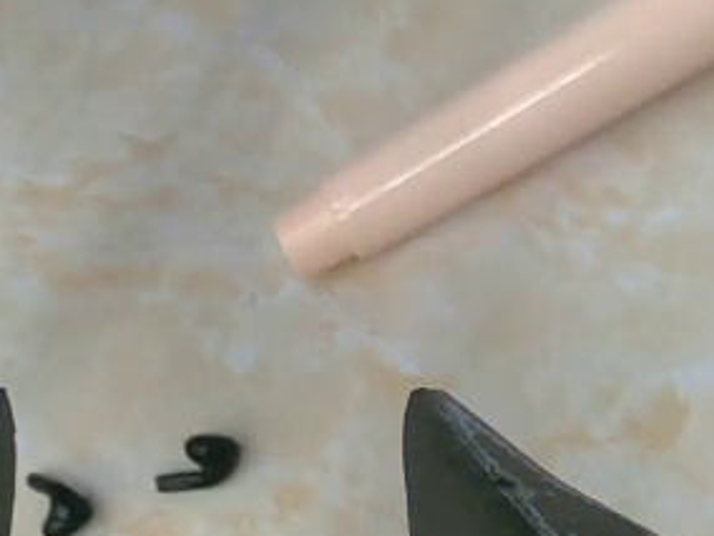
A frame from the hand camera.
depth from camera for pixel (375, 257)
Tell me briefly. -> The depth is 37.4 cm.
I'm wondering how far pixel (375, 257) is from pixel (129, 522). Tell me briefly. -> Best guess: 12.1 cm.
does pixel (245, 99) sit closer to the lens than pixel (333, 408) does -> no
